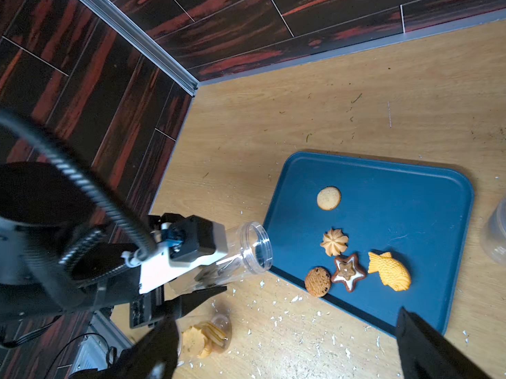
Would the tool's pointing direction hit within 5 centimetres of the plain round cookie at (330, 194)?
No
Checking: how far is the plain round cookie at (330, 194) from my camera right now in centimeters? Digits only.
39.7
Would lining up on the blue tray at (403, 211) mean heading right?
Yes
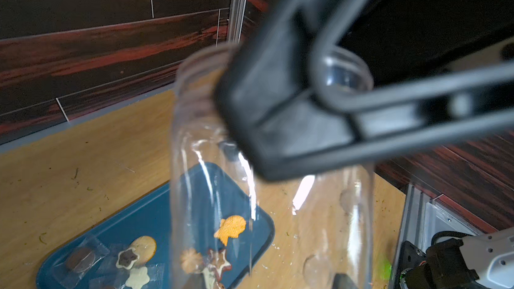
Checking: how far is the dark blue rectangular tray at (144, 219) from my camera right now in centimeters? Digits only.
36.1
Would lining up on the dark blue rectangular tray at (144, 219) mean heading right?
No
